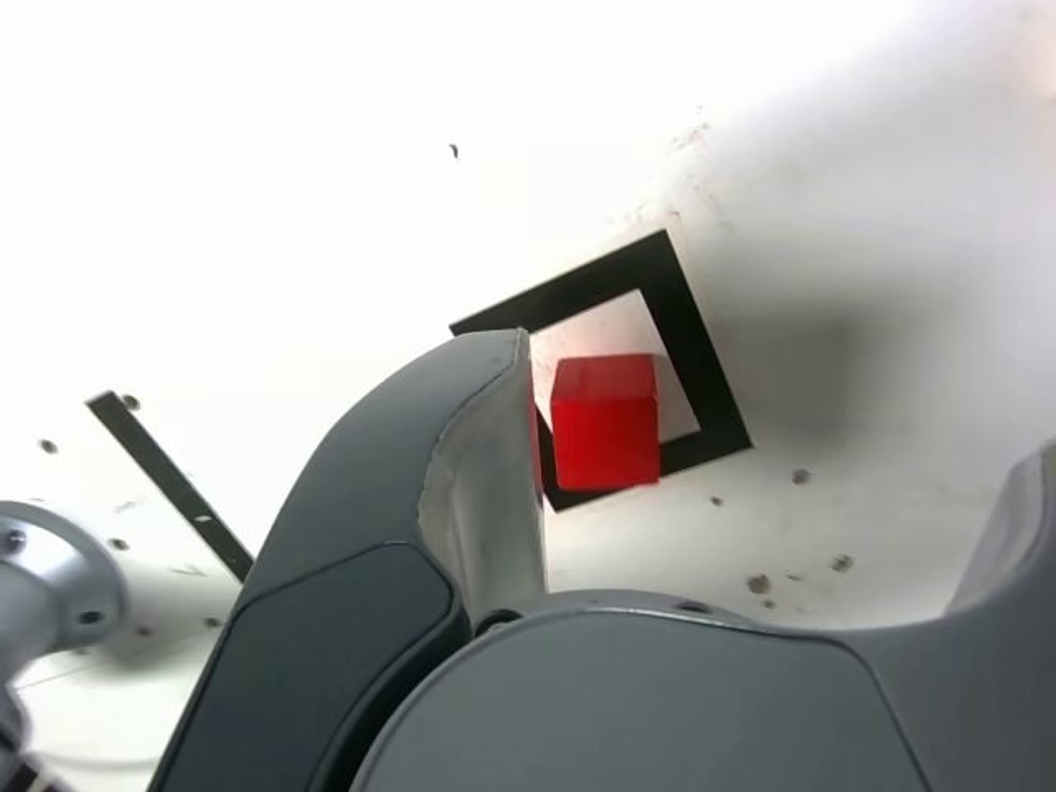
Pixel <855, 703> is 0.21 m above the table.
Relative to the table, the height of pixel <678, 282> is 0.00 m.
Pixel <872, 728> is 0.22 m above the table.
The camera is 0.25 m above the table.
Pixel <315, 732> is 0.22 m above the table.
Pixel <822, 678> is 0.21 m above the table.
